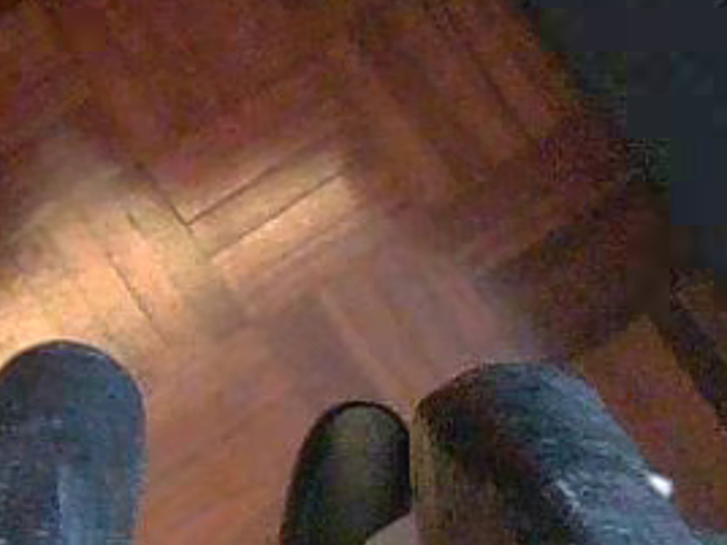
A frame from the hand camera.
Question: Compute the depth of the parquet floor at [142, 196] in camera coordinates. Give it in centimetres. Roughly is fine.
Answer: Roughly 65 cm from the viewpoint.

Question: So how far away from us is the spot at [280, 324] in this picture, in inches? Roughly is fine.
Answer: The camera is 25 in from the spot at [280, 324].

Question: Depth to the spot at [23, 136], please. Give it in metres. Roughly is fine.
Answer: About 0.65 m.

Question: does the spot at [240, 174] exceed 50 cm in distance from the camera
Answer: yes

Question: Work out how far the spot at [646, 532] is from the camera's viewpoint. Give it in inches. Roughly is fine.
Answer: Estimated at 3 in.

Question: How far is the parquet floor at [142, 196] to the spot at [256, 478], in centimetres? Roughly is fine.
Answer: Around 18 cm, point to point.

